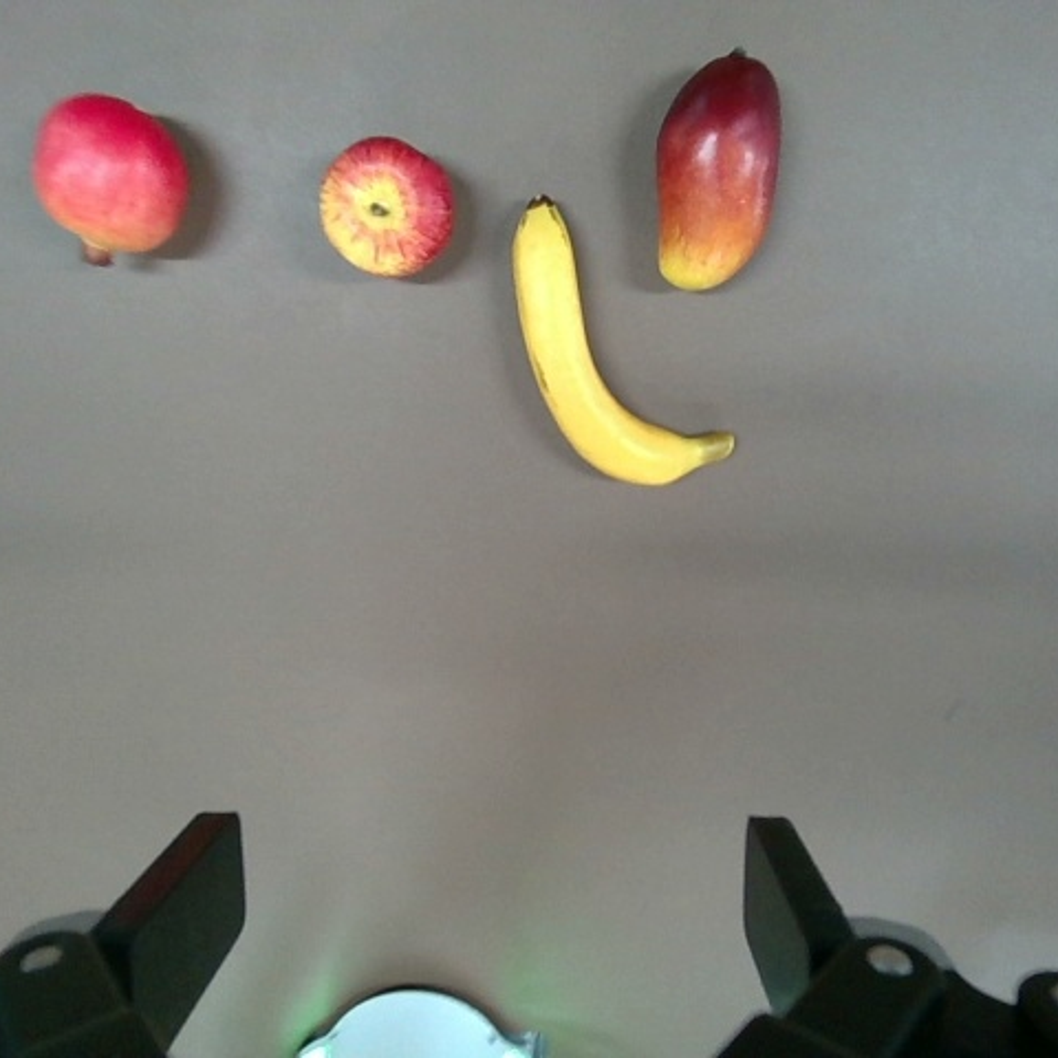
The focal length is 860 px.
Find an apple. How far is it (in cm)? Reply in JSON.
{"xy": [386, 197], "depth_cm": 44.9}
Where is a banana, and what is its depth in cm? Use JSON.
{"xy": [624, 446], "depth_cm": 51.2}
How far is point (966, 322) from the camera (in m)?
0.528
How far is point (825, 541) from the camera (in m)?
0.571
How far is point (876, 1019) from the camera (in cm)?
9.3
